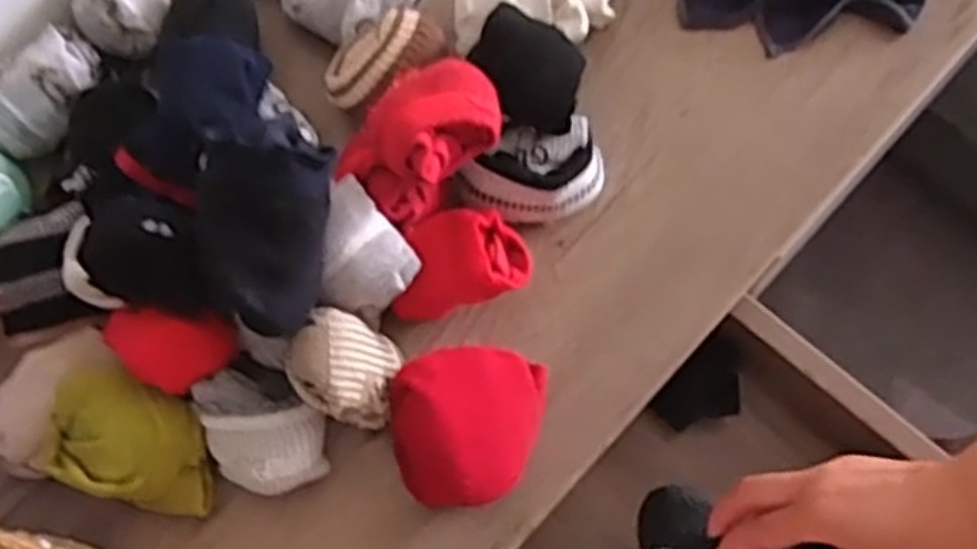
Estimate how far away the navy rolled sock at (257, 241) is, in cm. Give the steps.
Edge pixels: (278, 120), (256, 332)
Physical size: about 10.8 cm
Apparent size = sqrt((278 - 256)^2 + (332 - 120)^2) = 213 px
Focal length: about 960 px
Depth = focal length * physical size / apparent size = 960 * 10.8 / 213 = 48.7 cm
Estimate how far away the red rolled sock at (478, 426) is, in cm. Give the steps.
Edge pixels: (466, 346), (466, 506)
Physical size: about 8.9 cm
Apparent size = 506 - 346 = 160 px
Depth = focal length * physical size / apparent size = 960 * 8.9 / 160 = 53.4 cm
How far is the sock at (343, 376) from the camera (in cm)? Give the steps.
Edge pixels: (285, 358), (389, 414)
Physical size: about 6.5 cm
Apparent size = sqrt((389 - 285)^2 + (414 - 358)^2) = 118 px
Depth = focal length * physical size / apparent size = 960 * 6.5 / 118 = 52.9 cm
